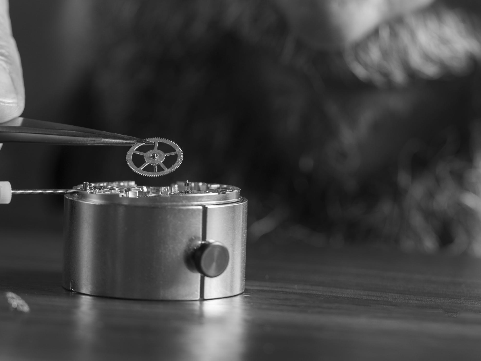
Checking: how far is the cylindrical metal holder from my camera right now? Roughly is fine.
230 mm
Say whether the toothed gear near <154, 157> is located less than 100 mm from the camera that shot this. (yes/no)
no
how far away is the toothed gear near <154, 157> from the cylindrical metal holder near <156, 240>
Roughly is fine.
29 mm
Estimate how far the spot at pixel <88, 213> lies from the spot at pixel <144, 255> in the physical scene. Roughly is fine.
15 mm
